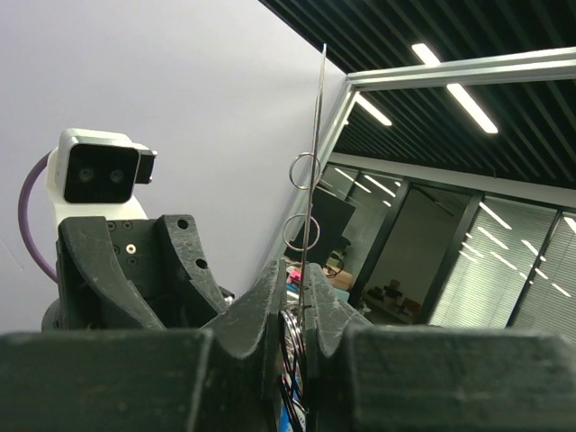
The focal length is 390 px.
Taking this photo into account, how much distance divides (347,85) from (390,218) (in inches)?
143.71

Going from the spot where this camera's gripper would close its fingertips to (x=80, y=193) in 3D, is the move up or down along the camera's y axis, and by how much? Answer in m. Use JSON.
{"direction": "up", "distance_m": 0.032}

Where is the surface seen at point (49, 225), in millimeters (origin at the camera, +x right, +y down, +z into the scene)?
(-388, 15, 636)

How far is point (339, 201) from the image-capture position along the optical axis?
1.04 meters

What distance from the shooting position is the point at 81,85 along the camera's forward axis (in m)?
0.62

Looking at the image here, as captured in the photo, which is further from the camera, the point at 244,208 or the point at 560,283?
the point at 560,283

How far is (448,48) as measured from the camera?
7.750 ft

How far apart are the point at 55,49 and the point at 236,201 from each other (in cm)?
39.7

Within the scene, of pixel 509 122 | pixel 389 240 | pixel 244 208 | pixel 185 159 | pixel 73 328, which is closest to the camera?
pixel 73 328

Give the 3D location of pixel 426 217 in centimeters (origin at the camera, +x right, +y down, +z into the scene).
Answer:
(154.0, 1.5, 428.2)

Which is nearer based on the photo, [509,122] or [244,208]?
[244,208]

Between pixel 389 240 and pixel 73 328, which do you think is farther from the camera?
pixel 389 240

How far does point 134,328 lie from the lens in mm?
185

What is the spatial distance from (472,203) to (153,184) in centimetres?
407.0

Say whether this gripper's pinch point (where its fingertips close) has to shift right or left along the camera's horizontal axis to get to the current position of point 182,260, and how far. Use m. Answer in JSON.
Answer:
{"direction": "left", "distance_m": 0.064}

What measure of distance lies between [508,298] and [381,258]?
1.33 metres

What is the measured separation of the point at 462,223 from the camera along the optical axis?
160.10 inches

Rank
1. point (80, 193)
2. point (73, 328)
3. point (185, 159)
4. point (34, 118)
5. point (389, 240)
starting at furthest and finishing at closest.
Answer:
point (389, 240) > point (185, 159) > point (34, 118) > point (80, 193) > point (73, 328)

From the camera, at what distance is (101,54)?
0.63 m

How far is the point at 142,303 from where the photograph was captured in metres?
0.19

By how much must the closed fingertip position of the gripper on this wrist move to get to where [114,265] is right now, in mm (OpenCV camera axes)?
(-92, 7, 57)

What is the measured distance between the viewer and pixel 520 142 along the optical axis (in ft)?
10.25

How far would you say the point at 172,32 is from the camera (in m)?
0.68

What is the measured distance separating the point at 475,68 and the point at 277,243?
0.52 m

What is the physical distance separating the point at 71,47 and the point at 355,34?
8.031ft

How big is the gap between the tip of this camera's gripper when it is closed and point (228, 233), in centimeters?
68.3

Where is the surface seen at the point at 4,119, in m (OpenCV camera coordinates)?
(-0.419, -0.143, 0.580)
